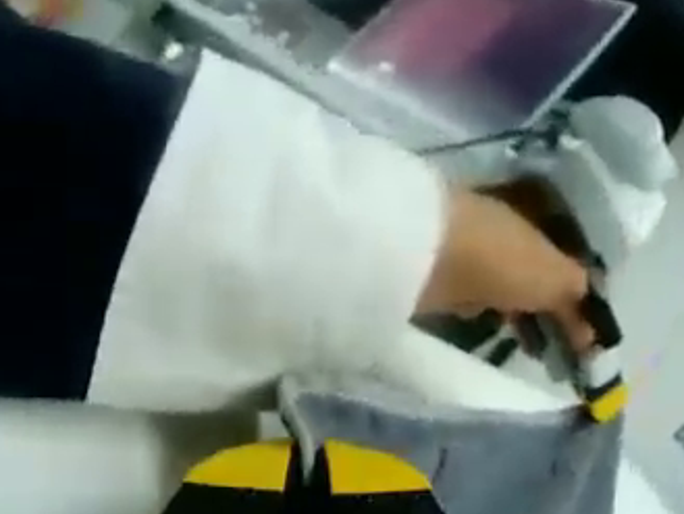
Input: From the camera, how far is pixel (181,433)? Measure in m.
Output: 0.135 m
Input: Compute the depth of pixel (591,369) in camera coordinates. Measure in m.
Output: 0.203 m
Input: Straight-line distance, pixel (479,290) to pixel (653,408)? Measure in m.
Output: 2.635 m
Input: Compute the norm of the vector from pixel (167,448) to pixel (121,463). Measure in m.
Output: 0.020 m
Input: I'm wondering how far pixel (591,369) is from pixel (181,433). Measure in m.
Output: 0.198 m
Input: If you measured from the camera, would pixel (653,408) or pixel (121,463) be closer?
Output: pixel (121,463)
